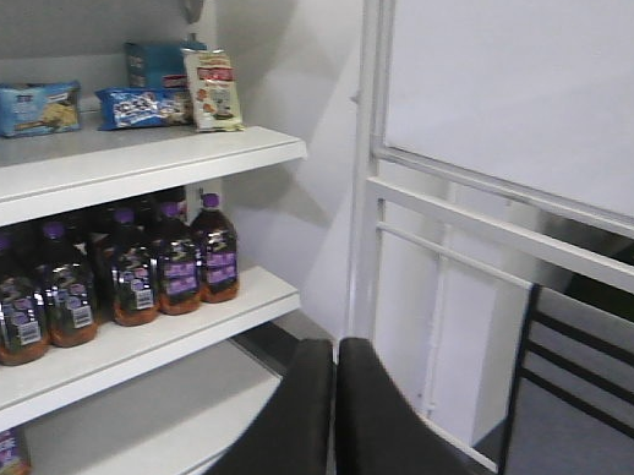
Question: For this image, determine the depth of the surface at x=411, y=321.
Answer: Approximately 1242 millimetres

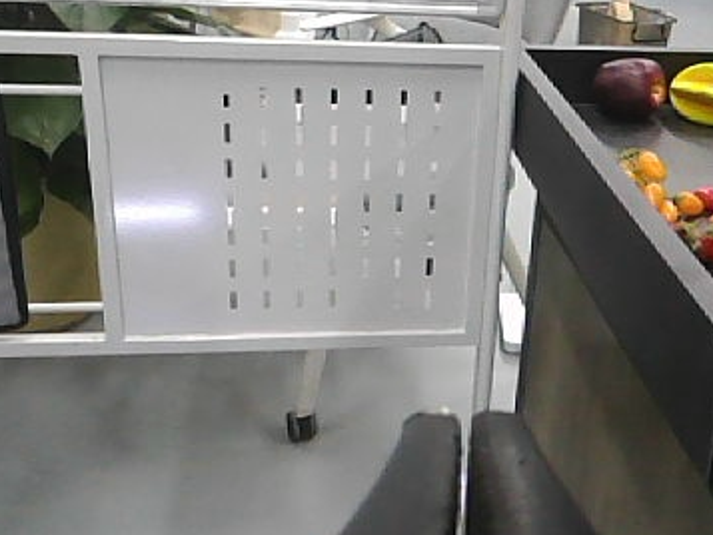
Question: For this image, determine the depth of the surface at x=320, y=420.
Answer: Approximately 1798 millimetres

